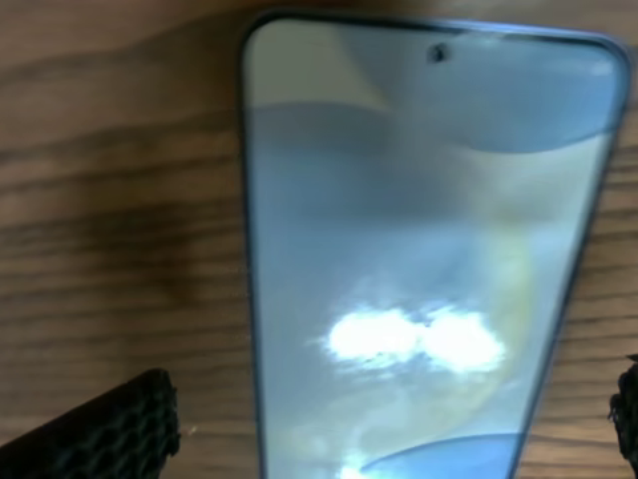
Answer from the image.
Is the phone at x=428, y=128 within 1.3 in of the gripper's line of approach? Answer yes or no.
no

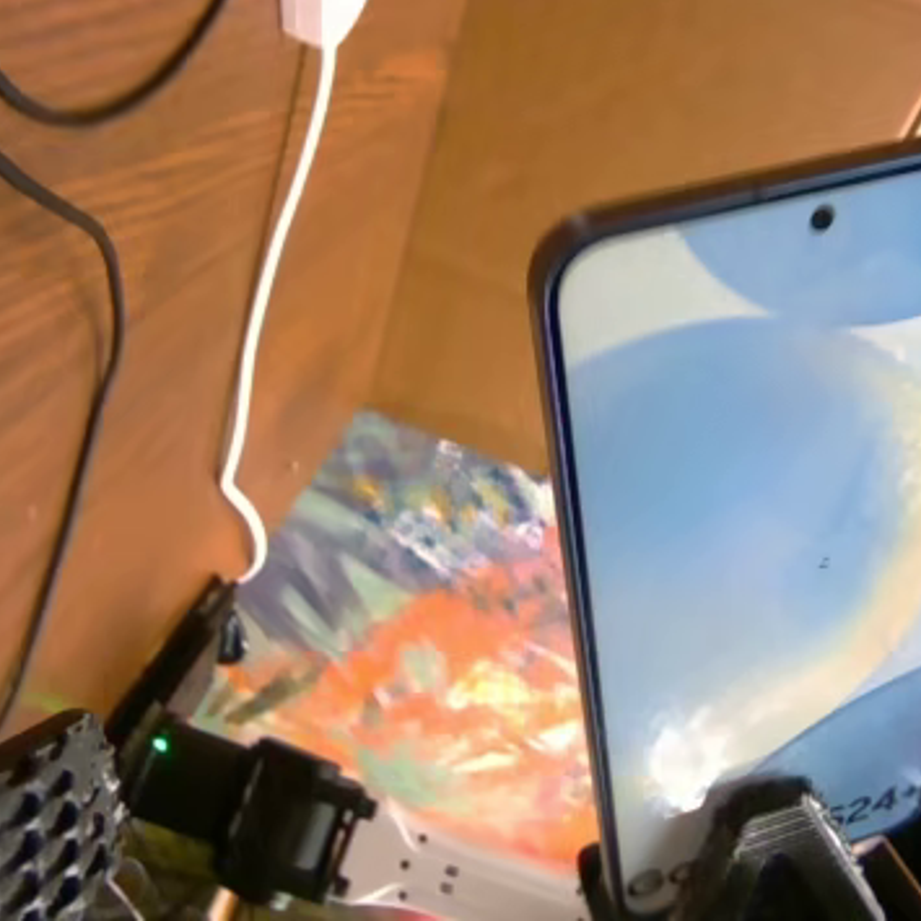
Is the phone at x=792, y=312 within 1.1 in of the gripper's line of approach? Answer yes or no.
no

